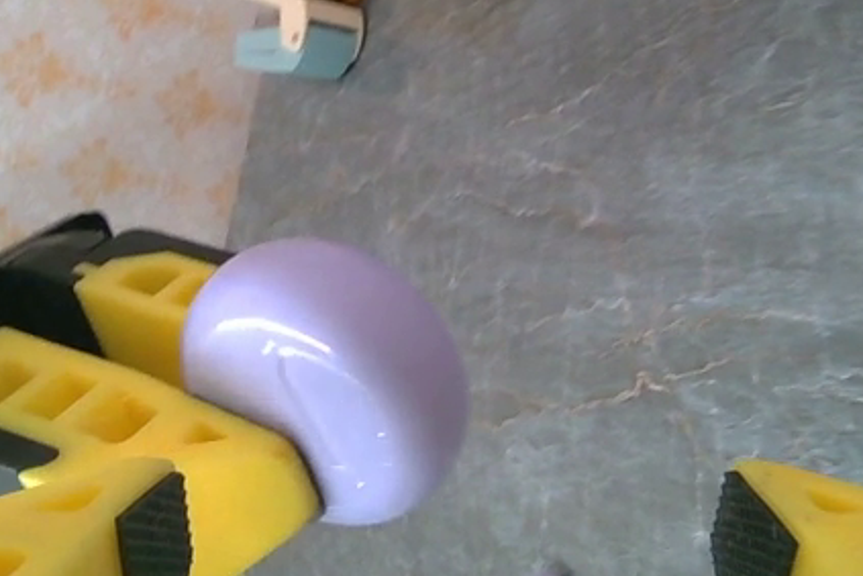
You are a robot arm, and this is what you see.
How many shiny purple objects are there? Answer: One.
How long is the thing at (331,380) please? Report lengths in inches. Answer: Estimated 2 inches.
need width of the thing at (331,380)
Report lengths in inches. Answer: Roughly 1 inch.
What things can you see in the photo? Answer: There are yellow and black gripper parts, a glossy rounded lilac object, a partly visible light blue and cream item, a grey stone-look surface and an area with an orange pattern.
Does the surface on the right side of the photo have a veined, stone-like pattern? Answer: Yes, it does.
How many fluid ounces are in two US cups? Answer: 16 fluid ounces.
